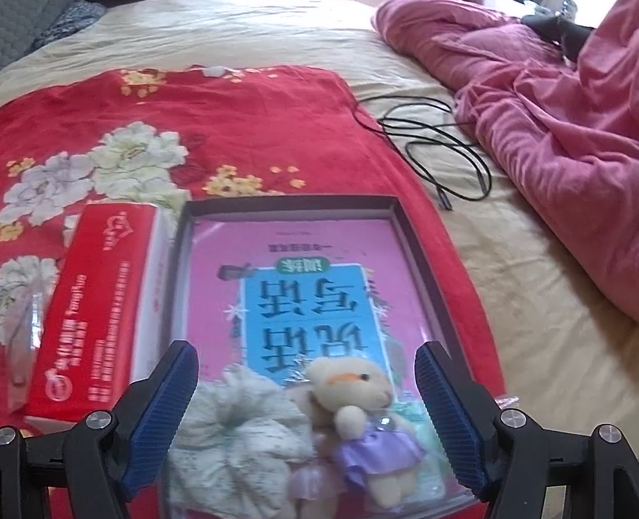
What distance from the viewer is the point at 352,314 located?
1.020 feet

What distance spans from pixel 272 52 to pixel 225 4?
75.0 centimetres

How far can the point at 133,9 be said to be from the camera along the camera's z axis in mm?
1148

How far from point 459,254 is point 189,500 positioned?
351 millimetres

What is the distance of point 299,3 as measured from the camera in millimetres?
1277

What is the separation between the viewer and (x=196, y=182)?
415 millimetres

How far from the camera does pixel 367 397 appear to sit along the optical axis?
0.648ft

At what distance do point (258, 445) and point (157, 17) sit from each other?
1453mm

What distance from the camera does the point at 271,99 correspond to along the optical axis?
56.2cm

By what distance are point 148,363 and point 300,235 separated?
20.4cm

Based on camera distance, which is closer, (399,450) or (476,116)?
(399,450)

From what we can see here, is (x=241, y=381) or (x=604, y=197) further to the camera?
(x=604, y=197)

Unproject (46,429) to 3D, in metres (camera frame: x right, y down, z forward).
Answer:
(-0.165, 0.105, 0.153)

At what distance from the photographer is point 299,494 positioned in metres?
0.187

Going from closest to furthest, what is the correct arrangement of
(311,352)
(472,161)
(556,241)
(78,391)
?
1. (78,391)
2. (311,352)
3. (556,241)
4. (472,161)

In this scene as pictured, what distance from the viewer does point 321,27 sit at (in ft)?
3.306

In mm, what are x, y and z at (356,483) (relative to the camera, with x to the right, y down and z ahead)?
(20, 118, 163)

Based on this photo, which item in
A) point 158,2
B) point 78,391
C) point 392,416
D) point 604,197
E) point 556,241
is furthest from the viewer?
point 158,2

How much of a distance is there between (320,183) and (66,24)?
145.8 centimetres

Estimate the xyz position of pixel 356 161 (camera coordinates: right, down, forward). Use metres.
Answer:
(0.050, -0.132, 0.472)

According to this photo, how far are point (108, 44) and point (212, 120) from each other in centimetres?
68.8

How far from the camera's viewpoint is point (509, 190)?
49.0cm

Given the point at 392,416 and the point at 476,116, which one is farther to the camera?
the point at 476,116
